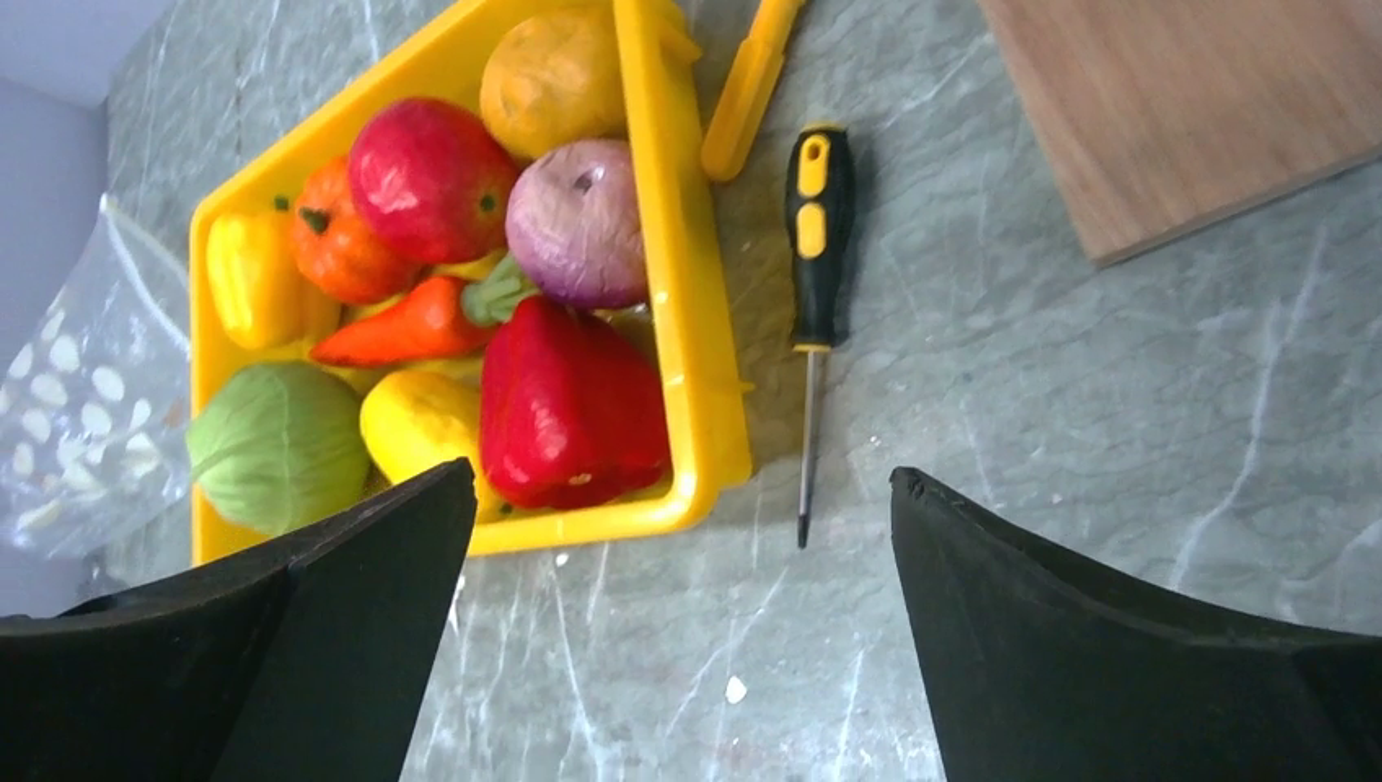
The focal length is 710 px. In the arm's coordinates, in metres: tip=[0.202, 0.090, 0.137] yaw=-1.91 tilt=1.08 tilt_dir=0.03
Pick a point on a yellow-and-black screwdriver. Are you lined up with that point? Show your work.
Yellow-and-black screwdriver: at (814, 245)
Where the gripper would land if it went straight down: (893, 467)
Gap right in the picture ≈ -0.019 m
Gap up in the picture ≈ 0.080 m
Picture right, in the arm's axes = (cos(yaw), sin(yaw)) = (cos(-1.91), sin(-1.91)) = (-0.333, -0.943)
Picture up, in the arm's axes = (-sin(yaw), cos(yaw)) = (0.943, -0.333)
Move = gap right · picture right + gap up · picture up = -0.019 · (-0.333, -0.943) + 0.080 · (0.943, -0.333) = (0.082, -0.009) m
Goal = tip + move = (0.202, 0.090) + (0.082, -0.009) = (0.284, 0.081) m
Length of the move = √(0.082² + (-0.009)²) = 0.082 m
Lined up (within 0.02 m)? 0.082 ≥ 0.02, so no
